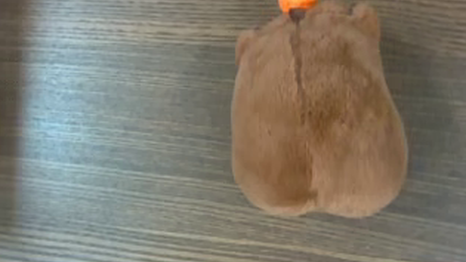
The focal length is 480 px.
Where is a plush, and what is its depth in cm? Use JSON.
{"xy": [318, 135], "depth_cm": 20.2}
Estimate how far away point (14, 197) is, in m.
0.325
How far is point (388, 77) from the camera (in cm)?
28.1
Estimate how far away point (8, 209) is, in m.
0.326
